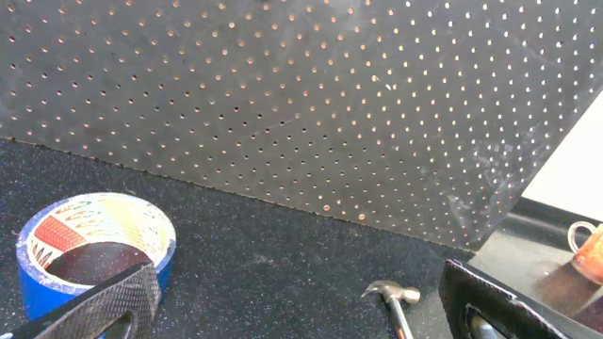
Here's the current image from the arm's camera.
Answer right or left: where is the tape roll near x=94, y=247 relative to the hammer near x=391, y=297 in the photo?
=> left
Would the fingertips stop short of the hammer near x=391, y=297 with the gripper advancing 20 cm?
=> No.
